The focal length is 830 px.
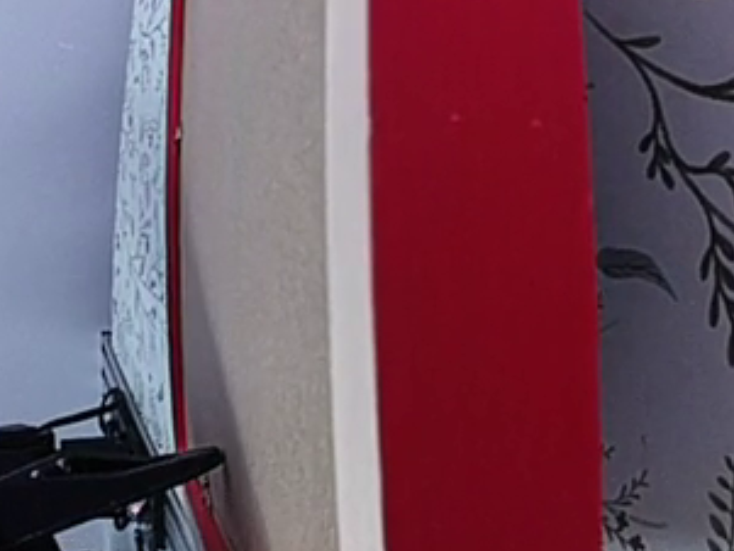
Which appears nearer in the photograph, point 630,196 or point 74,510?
point 630,196

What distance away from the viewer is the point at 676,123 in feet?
0.511

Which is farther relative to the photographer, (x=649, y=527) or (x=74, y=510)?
(x=74, y=510)

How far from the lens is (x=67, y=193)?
80.8 cm

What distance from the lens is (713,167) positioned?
14.8cm

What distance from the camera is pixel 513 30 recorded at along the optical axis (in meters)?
0.072

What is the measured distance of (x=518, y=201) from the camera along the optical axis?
0.236 ft

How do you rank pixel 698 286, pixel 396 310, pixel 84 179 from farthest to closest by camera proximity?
pixel 84 179
pixel 698 286
pixel 396 310

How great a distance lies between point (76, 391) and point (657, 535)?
0.808 m

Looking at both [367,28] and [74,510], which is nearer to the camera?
[367,28]

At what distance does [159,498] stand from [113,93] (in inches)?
16.12

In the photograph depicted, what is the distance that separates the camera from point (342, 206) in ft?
0.244

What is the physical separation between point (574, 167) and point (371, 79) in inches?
0.78

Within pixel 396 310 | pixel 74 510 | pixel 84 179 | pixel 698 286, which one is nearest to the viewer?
pixel 396 310

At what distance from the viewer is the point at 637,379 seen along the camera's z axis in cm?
16.8

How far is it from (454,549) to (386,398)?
1.5 centimetres

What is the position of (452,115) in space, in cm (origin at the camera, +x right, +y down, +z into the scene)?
(0.7, -1.4, 7.1)

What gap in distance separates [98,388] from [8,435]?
24.5 centimetres

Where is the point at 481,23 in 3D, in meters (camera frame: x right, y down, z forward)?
(0.010, -0.023, 0.072)

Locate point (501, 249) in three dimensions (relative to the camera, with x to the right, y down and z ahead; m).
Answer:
(0.012, -0.002, 0.072)

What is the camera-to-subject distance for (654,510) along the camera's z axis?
6.38 inches

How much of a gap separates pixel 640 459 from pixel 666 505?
12mm

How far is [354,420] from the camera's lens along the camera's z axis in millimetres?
73
